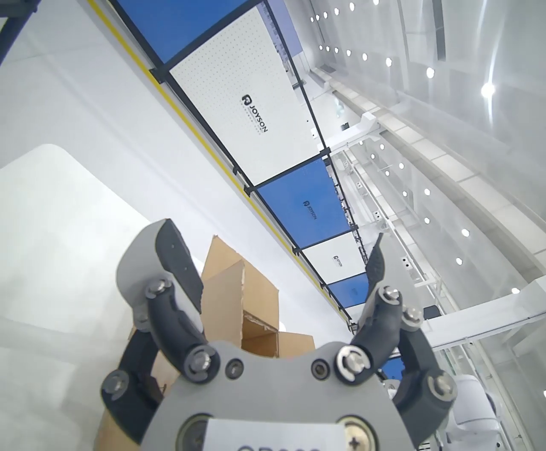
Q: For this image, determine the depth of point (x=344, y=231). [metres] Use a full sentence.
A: By my estimate, point (x=344, y=231) is 3.26 m from the camera.
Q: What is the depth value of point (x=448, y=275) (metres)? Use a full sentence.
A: The z-distance from the camera to point (x=448, y=275) is 5.36 m.
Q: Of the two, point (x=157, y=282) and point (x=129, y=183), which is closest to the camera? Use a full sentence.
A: The nearer to the camera, of point (x=157, y=282) and point (x=129, y=183), is point (x=157, y=282).
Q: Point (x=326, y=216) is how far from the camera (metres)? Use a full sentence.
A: By my estimate, point (x=326, y=216) is 3.04 m from the camera.
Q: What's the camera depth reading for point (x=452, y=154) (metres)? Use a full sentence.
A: Point (x=452, y=154) appears at a camera distance of 4.89 m.
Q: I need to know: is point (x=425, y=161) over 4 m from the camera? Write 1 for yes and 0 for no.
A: 1
